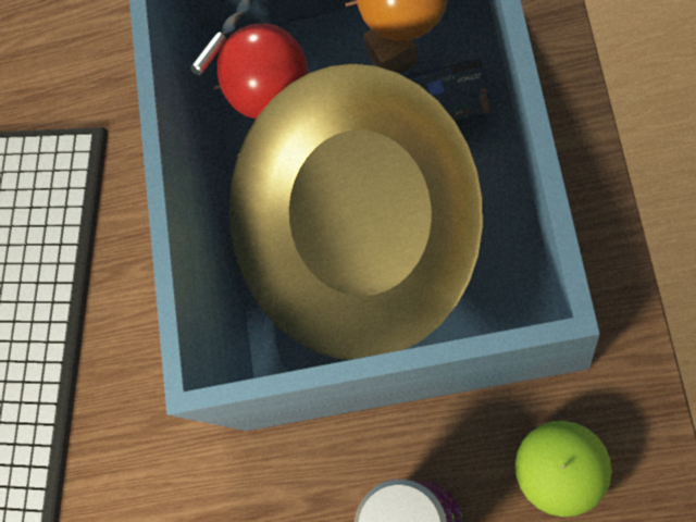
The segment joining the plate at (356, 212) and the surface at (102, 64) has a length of 375 mm.
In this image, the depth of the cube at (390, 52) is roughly 758 mm.
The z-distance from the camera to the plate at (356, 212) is 695 mm.
